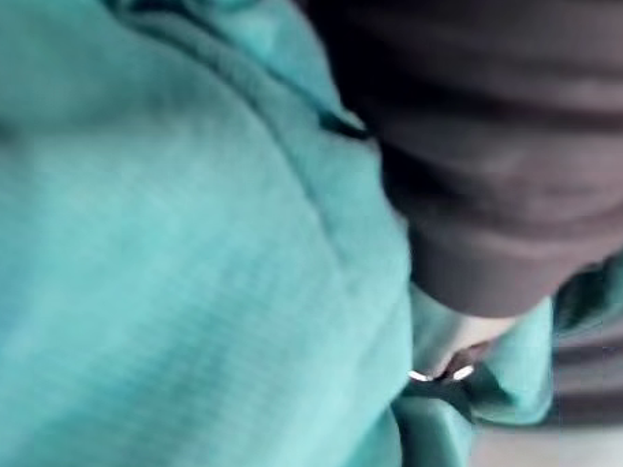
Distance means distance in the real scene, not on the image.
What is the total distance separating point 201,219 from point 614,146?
0.190 feet

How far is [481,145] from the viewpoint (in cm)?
6.7

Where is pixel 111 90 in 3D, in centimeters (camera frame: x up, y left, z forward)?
(1.3, 1.8, 3.7)

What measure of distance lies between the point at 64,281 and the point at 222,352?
16 mm

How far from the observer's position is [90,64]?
0.04 m

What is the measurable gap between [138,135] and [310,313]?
1.09 inches

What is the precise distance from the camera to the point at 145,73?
0.04 m

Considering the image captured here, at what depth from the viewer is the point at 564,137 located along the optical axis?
58 mm

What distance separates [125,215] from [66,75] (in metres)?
0.01

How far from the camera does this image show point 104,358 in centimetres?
3.5

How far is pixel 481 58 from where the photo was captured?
0.07 meters

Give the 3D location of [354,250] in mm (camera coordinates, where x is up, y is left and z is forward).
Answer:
(-2, -6, 57)

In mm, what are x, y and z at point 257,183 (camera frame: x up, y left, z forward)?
(6, 6, 49)

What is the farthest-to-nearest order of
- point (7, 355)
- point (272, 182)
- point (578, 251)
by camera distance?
point (578, 251) > point (272, 182) > point (7, 355)

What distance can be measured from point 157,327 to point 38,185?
0.050 ft

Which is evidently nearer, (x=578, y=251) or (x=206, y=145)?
(x=206, y=145)

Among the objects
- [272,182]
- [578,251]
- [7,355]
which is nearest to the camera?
[7,355]

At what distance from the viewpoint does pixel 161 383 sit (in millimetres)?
37

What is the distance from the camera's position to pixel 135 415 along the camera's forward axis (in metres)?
0.04

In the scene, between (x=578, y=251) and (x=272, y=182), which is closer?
(x=272, y=182)

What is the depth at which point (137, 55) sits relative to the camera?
0.04 meters
